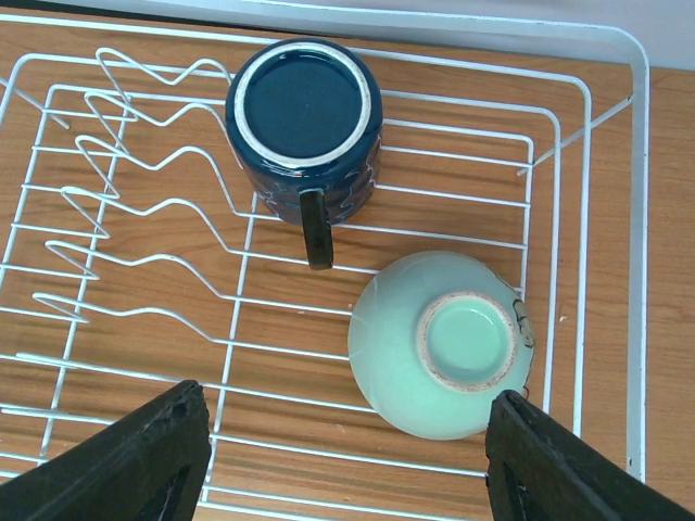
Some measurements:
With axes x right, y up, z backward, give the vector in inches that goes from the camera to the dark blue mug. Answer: [-0.8, 2.9, -8.6]
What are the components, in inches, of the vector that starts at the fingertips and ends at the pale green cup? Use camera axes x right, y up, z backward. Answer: [1.9, -0.3, -5.0]
